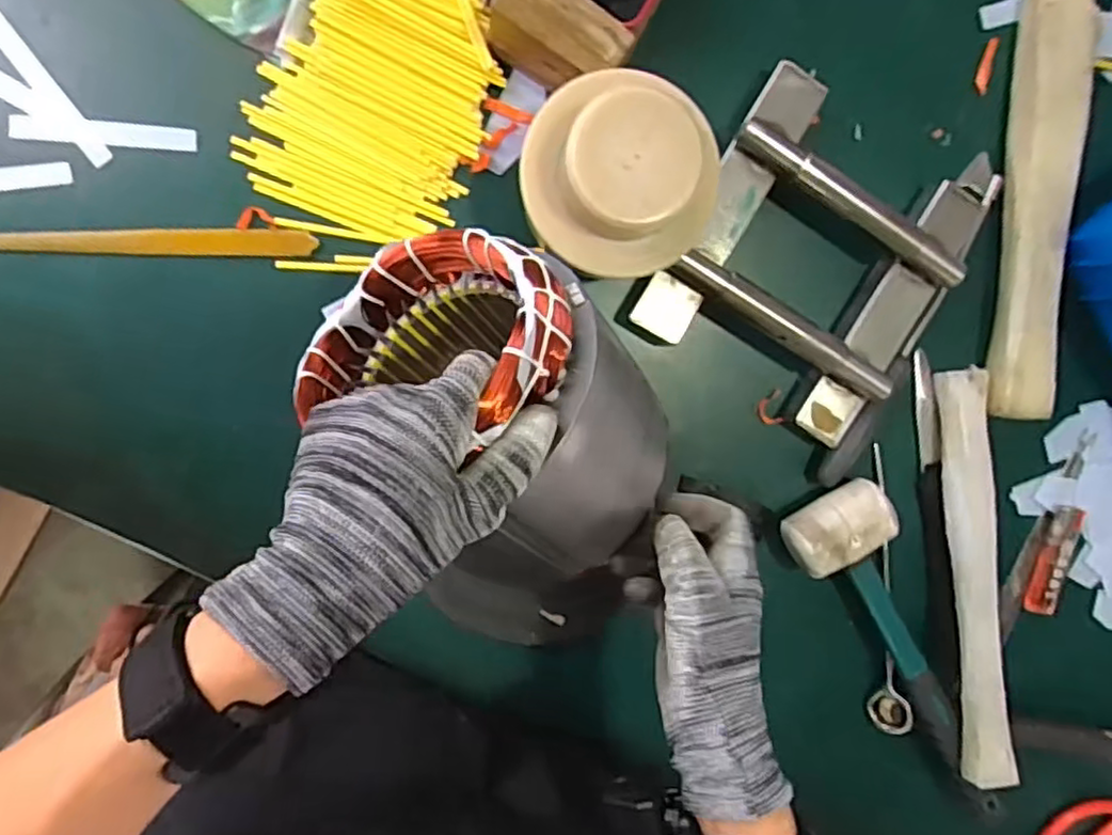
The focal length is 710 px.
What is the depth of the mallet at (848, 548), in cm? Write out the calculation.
Edge pixels: (779, 524), (962, 771)
Physical size ~ 22.4 cm
Apparent size = sqrt((962 - 779)**2 + (771 - 524)**2) = 307 px
Depth = focal length * physical size / apparent size = 710 * 22.4 / 307 = 51.8 cm
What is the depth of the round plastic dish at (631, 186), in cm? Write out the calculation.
Edge pixels: (618, 67), (618, 279)
Physical size ~ 11.5 cm
Apparent size = 279 - 67 = 212 px
Depth = focal length * physical size / apparent size = 710 * 11.5 / 212 = 38.5 cm
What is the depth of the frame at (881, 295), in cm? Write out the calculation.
Edge pixels: (988, 155), (806, 474)
Physical size ~ 24.9 cm
Apparent size = sqrt((988 - 806)**2 + (474 - 155)**2) = 367 px
Depth = focal length * physical size / apparent size = 710 * 24.9 / 367 = 48.2 cm
